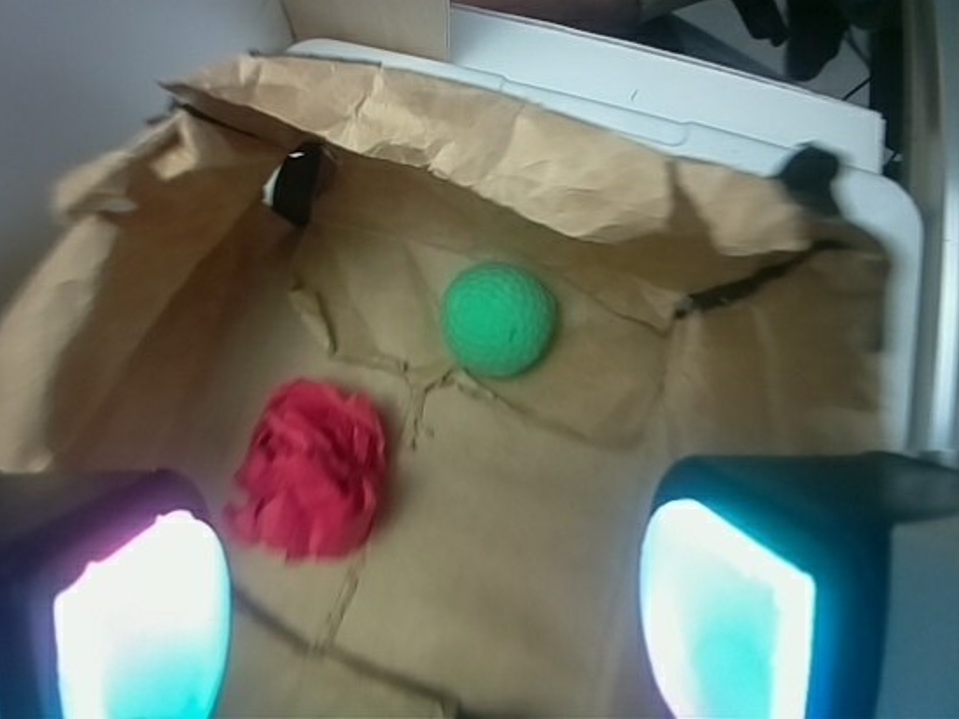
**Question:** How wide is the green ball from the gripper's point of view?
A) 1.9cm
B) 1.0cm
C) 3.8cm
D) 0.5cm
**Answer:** C

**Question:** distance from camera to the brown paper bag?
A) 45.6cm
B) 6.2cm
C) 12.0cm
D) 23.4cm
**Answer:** C

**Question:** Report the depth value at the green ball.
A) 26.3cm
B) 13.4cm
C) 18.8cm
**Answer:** C

